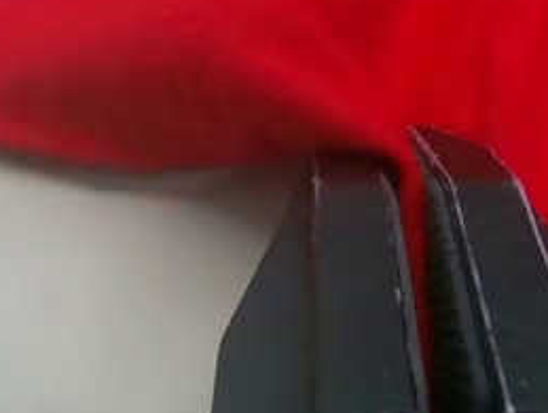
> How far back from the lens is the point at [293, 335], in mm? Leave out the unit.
63
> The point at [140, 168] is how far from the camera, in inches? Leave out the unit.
4.4
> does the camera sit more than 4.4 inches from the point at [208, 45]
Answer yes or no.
No.
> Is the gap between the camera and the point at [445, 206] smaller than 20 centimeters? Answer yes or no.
Yes.
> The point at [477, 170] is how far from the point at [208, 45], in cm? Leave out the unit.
3.2
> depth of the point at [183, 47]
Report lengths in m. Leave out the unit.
0.090
